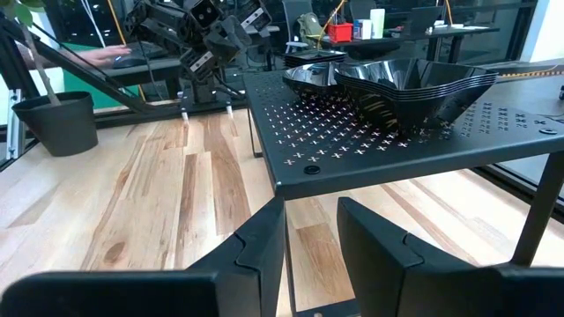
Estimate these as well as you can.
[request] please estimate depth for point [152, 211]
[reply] I'd say 0.37 metres.
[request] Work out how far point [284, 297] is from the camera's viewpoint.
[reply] About 0.25 metres from the camera.
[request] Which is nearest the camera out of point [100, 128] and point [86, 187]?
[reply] I'd say point [86, 187].
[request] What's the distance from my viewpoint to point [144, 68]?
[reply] About 1.04 metres from the camera.
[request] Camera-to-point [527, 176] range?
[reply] 0.37 metres from the camera.
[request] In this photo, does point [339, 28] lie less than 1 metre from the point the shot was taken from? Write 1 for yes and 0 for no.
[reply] 0
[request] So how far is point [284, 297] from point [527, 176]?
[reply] Best guess: 0.35 metres.
